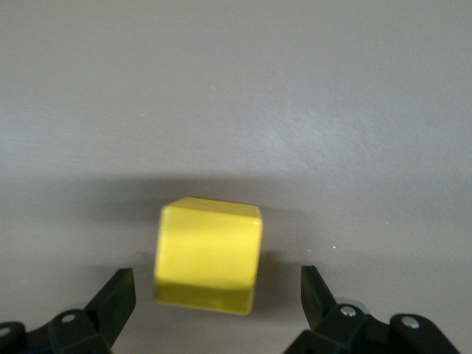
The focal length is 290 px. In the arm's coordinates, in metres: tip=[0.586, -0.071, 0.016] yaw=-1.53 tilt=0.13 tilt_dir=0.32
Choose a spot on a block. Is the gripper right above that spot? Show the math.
Block: at (209, 241)
Where the gripper would land: (219, 282)
Offset right in the image ≈ -0.002 m
Offset up in the image ≈ 0.029 m
Image right, in the arm's axes = (cos(yaw), sin(yaw)) = (cos(-1.53), sin(-1.53)) = (0.041, -0.999)
Image up, in the arm's axes = (-sin(yaw), cos(yaw)) = (0.999, 0.041)
Move = offset right * image right + offset up * image up = -0.002 * (0.041, -0.999) + 0.029 * (0.999, 0.041) = (0.029, 0.003) m
Target = tip + move = (0.586, -0.071) + (0.029, 0.003) = (0.615, -0.068) m
Distance to move = sqrt(0.029^2 + 0.003^2) = 0.029 m
Lined up (within 0.02 m)? 0.029 >= 0.02, so no
